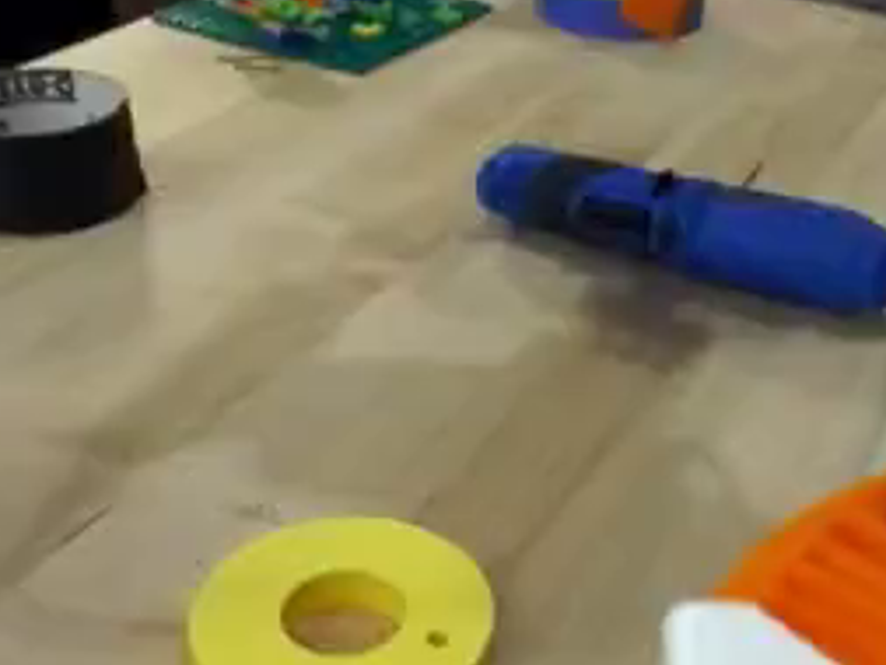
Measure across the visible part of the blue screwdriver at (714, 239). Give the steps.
Actual size ≈ 4.0 cm
Edges: (706, 277), (726, 188)
Apparent size = √((726 − 706)² + (277 − 188)²) = 91 px
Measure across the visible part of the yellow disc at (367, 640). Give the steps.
Actual size ≈ 8.4 cm
Edges: (190, 640), (488, 640)
Apparent size = 488 − 190 = 298 px
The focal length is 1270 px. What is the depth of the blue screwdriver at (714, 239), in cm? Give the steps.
Distance from the camera = focal length × actual size ÷ apparent size = 1270 × 4.0 ÷ 91 = 55.8 cm
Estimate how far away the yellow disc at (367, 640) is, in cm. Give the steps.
Distance from the camera = focal length × actual size ÷ apparent size = 1270 × 8.4 ÷ 298 = 35.8 cm
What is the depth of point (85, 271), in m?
0.56
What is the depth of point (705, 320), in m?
0.56
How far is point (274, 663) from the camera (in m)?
0.36
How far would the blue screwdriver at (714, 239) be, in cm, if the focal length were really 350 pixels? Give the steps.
Distance from the camera = focal length × actual size ÷ apparent size = 350 × 4.0 ÷ 91 = 15.4 cm
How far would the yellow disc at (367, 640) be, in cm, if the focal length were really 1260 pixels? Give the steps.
Distance from the camera = focal length × actual size ÷ apparent size = 1260 × 8.4 ÷ 298 = 35.5 cm
